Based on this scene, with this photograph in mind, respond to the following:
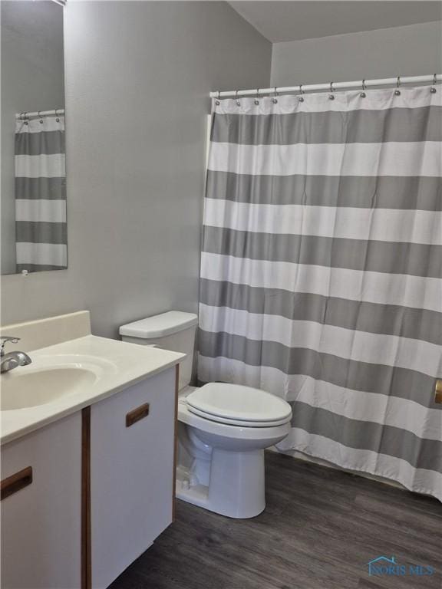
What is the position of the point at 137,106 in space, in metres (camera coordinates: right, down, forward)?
(-0.37, -0.84, 2.01)

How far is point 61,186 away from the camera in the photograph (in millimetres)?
1672

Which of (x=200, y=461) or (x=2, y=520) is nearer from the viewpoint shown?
(x=2, y=520)

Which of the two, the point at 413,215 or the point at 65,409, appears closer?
the point at 65,409

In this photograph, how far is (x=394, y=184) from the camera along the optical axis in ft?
7.07

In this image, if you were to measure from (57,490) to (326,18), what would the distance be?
2.83 metres

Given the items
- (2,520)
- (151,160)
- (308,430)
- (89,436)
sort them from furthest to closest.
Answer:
1. (308,430)
2. (151,160)
3. (89,436)
4. (2,520)

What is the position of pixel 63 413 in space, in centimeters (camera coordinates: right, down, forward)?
(-40, 30, 113)

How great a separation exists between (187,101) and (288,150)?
0.59m

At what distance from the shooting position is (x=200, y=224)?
2617 millimetres

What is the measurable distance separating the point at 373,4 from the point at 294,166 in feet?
3.41

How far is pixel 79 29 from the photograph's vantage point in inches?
65.4

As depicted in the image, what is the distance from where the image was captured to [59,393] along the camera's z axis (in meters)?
1.46

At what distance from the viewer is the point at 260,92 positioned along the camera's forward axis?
94.9 inches

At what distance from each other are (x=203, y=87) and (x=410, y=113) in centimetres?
109

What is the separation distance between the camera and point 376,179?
2186 millimetres

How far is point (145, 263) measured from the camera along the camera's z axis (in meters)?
2.17

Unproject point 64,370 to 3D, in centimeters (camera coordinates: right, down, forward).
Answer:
(-51, 25, 148)

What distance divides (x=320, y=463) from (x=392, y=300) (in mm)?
1010

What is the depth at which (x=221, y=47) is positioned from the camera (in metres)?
2.57

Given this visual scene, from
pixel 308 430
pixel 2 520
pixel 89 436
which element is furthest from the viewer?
pixel 308 430

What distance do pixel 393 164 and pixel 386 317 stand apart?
74 cm

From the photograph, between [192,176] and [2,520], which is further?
[192,176]
